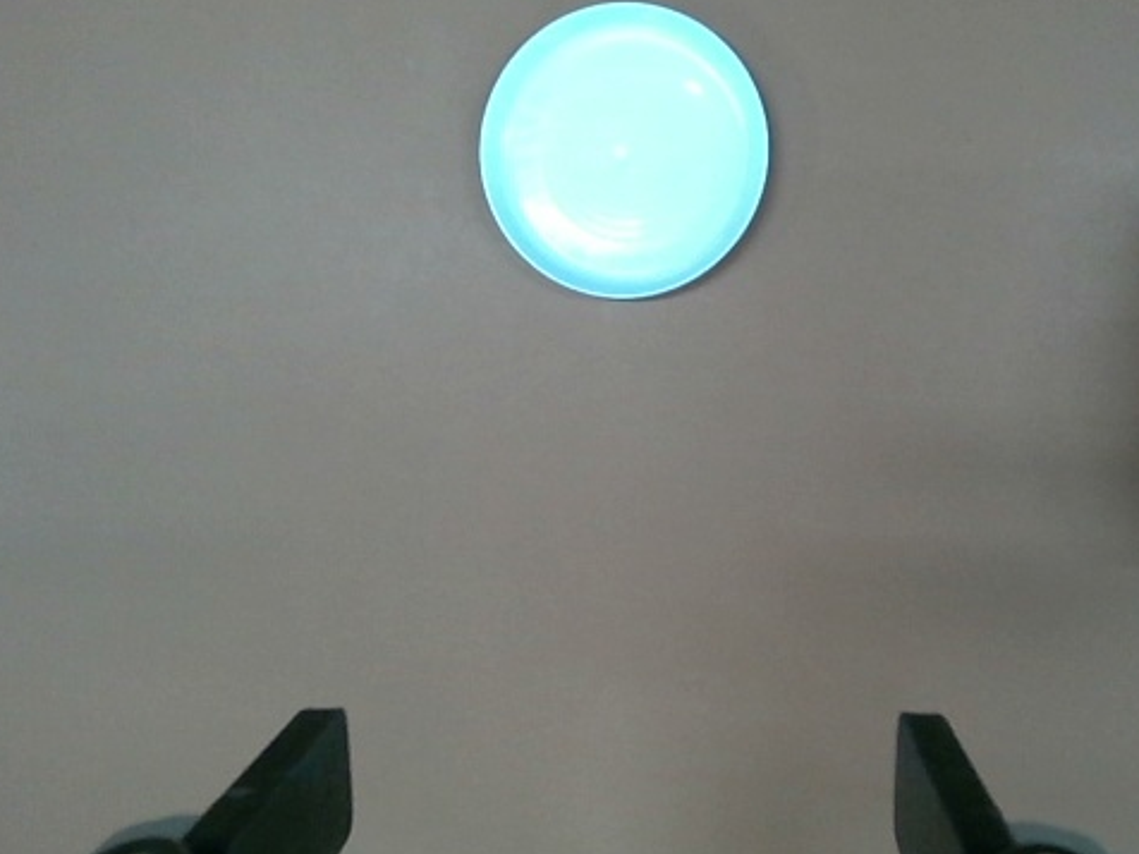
The breadth of the blue plate is about 18.3 cm.
